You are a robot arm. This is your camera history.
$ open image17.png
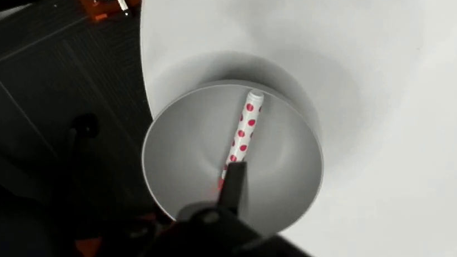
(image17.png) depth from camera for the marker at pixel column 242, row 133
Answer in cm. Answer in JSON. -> {"answer_cm": 42.2}
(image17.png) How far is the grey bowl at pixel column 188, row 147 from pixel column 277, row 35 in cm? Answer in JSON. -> {"answer_cm": 14.8}
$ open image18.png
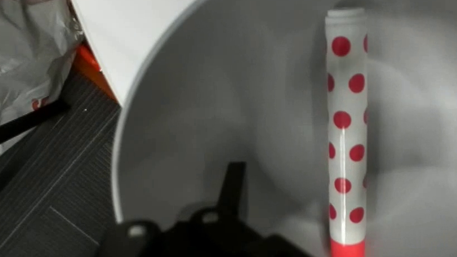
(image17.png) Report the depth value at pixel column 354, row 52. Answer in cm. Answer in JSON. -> {"answer_cm": 39.3}
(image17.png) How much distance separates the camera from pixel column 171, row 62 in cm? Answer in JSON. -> {"answer_cm": 41.7}
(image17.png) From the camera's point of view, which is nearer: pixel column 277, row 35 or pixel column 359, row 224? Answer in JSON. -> {"answer": "pixel column 277, row 35"}
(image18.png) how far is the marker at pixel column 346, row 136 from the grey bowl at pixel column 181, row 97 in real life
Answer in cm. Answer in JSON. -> {"answer_cm": 7.5}
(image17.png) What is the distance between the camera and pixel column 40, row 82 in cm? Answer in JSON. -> {"answer_cm": 126.1}
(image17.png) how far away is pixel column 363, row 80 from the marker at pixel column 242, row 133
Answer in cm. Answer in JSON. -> {"answer_cm": 13.6}
